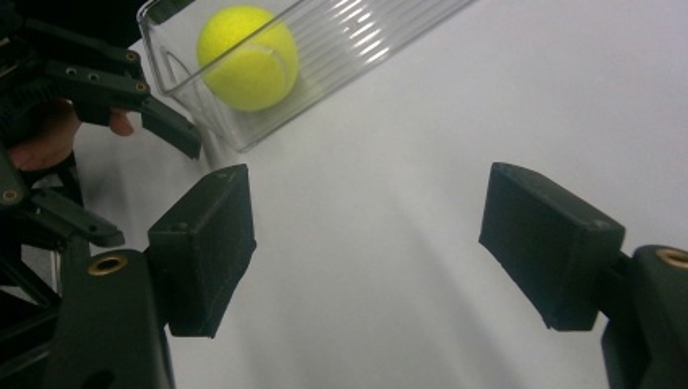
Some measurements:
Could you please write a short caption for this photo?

Robot grippers near a clear bin

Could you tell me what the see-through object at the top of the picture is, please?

It is a clear plastic bin with ridges.

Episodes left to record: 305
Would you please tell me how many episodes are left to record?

305 episodes

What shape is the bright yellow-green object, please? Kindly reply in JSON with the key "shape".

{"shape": "sphere"}

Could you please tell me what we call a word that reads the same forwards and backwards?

A palindrome

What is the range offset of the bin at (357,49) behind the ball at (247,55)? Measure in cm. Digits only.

5.2

